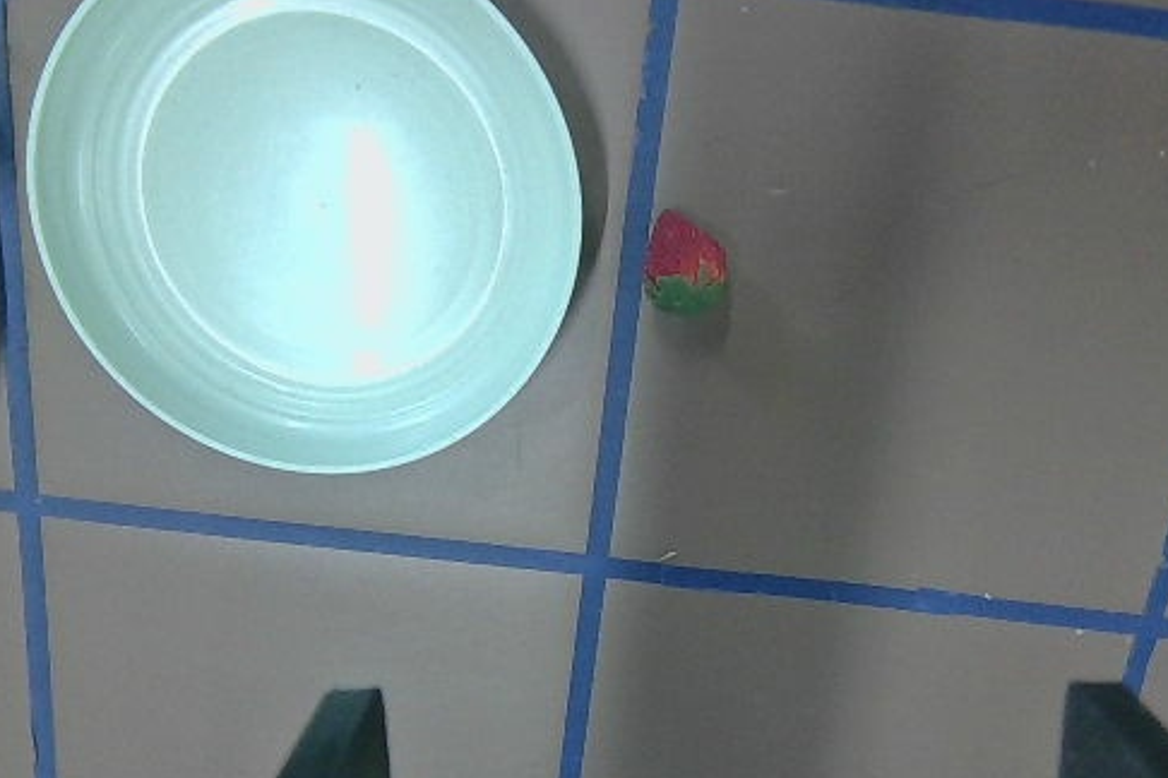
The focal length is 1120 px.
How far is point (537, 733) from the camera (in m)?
0.50
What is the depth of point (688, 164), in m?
0.41
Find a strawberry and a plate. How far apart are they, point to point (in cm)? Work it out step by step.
Strawberry: pixel (683, 265), depth ≈ 40.0 cm
Plate: pixel (304, 176), depth ≈ 41.4 cm
Gap across the image ≈ 14.4 cm
Depth gap = 41.4 - 40.0 = 1.4 cm
Straight-line distance = √(gap across the image² + depth gap²) = √(14.4² + 1.4²) = 14.5 cm
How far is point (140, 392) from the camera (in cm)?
42.3
